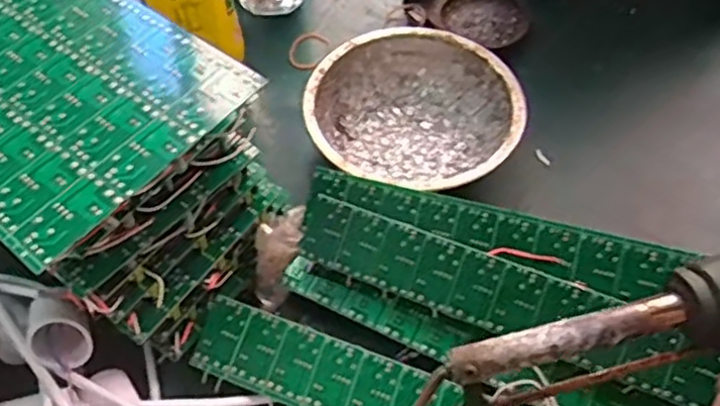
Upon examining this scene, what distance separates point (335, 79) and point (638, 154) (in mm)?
192

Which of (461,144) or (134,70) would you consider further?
(461,144)

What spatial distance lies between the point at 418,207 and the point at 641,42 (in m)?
0.227

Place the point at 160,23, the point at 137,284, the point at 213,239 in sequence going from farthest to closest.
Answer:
the point at 213,239, the point at 137,284, the point at 160,23

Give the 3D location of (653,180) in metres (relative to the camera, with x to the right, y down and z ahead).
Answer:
(0.172, -0.014, 0.435)

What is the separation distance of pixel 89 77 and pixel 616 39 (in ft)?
1.223

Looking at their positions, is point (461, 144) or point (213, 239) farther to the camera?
point (461, 144)

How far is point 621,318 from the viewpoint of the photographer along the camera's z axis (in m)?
0.260

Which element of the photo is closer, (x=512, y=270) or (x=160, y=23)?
(x=160, y=23)

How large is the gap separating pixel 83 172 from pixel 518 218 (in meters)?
0.228

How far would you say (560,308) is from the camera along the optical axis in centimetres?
35.3

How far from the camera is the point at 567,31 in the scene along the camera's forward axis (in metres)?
0.497

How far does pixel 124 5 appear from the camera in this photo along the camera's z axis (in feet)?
0.961

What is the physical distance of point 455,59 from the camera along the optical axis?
0.458 metres

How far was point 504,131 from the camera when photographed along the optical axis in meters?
0.415

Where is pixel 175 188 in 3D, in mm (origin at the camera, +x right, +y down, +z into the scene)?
(-90, -7, 326)

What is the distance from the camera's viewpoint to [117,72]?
269 millimetres

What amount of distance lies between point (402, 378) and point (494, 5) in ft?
0.969

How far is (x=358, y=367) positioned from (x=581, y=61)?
0.888ft

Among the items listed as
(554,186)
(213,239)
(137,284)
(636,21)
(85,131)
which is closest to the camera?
(85,131)

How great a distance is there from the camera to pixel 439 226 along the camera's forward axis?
0.382 metres

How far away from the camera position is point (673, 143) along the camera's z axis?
453mm

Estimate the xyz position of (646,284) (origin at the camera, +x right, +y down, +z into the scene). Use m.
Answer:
(0.140, 0.039, 0.365)
